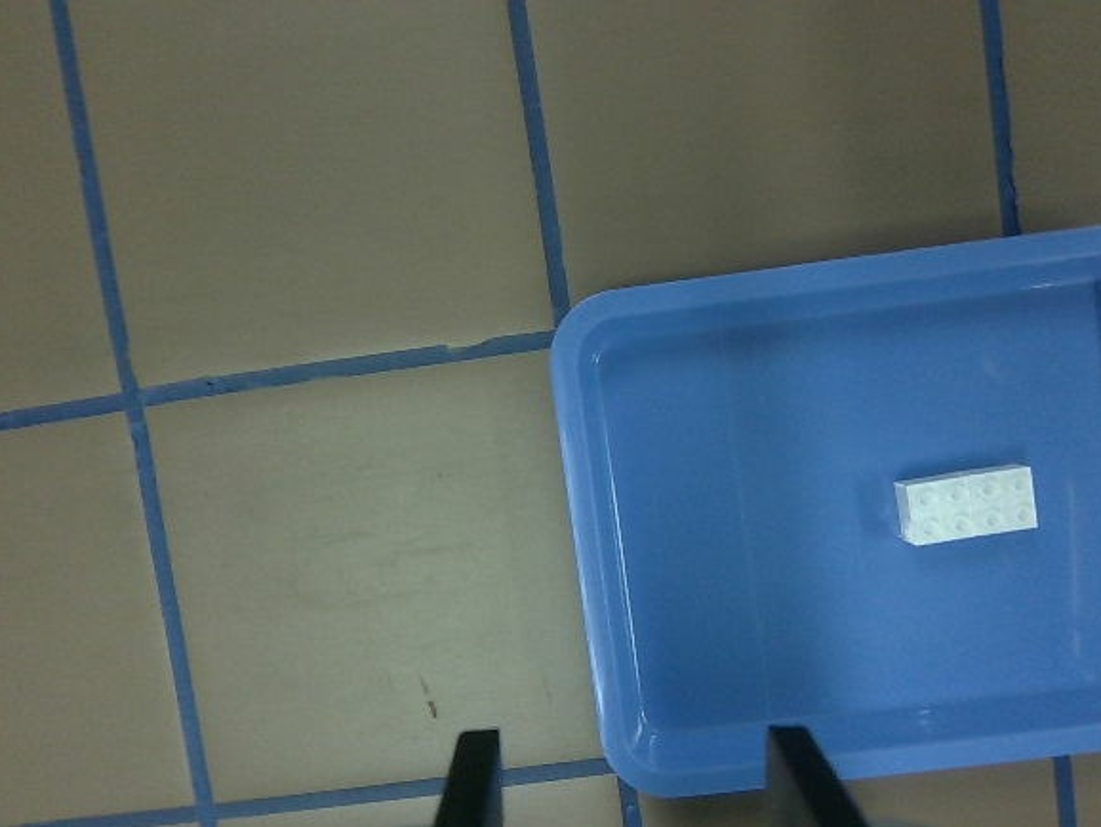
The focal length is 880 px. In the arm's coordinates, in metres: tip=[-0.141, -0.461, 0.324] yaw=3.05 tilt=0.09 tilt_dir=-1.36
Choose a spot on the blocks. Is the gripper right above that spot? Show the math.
Blocks: pixel (966, 504)
Spot straight below the gripper: (608, 553)
Offset right in the picture ≈ 0.185 m
Offset up in the picture ≈ 0.024 m
Picture right, in the arm's axes = (cos(yaw), sin(yaw)) = (cos(3.05), sin(3.05)) = (-0.996, 0.091)
Picture up, in the arm's axes = (-sin(yaw), cos(yaw)) = (-0.091, -0.996)
Move = offset right * picture right + offset up * picture up = 0.185 * (-0.996, 0.091) + 0.024 * (-0.091, -0.996) = (-0.186, -0.007) m
Goal = tip + move = (-0.141, -0.461) + (-0.186, -0.007) = (-0.327, -0.468) m
Length of the move = sqrt((-0.186)^2 + (-0.007)^2) = 0.186 m
Lined up (within 0.02 m)? 0.186 >= 0.02, so no
